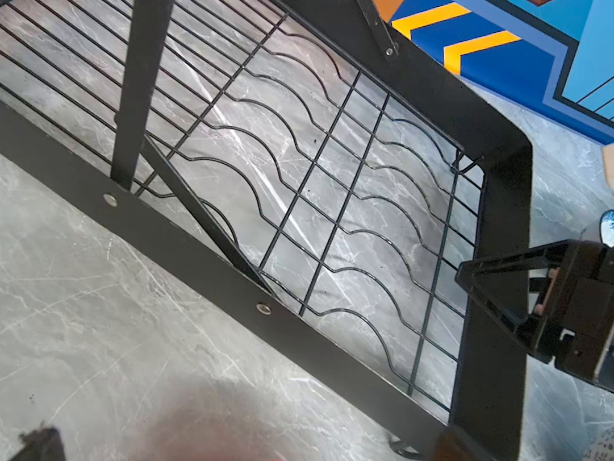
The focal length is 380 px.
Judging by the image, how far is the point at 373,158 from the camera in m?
0.374

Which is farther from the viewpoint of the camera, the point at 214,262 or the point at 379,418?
the point at 379,418

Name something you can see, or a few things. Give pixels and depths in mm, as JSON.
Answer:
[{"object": "dish rack", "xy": [187, 254], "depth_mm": 205}]

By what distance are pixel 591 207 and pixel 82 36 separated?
0.608 metres

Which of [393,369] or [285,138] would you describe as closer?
[393,369]

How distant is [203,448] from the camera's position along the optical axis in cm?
21.2

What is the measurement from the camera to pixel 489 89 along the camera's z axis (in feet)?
1.981

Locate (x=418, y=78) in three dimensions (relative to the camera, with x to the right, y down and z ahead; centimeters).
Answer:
(10.6, -14.1, 39.8)

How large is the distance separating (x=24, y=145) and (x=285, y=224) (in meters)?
0.176

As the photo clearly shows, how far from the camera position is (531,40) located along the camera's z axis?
1.767 feet

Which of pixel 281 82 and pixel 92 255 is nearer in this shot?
pixel 92 255

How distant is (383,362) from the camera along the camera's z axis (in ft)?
0.960

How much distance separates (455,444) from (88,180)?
19.3cm

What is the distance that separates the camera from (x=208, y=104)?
30.0cm

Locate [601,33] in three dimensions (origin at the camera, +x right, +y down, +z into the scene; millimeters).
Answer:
(361, -230, 537)

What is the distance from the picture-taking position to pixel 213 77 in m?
0.316

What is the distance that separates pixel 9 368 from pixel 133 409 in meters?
0.067

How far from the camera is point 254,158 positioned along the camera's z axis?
30.2cm
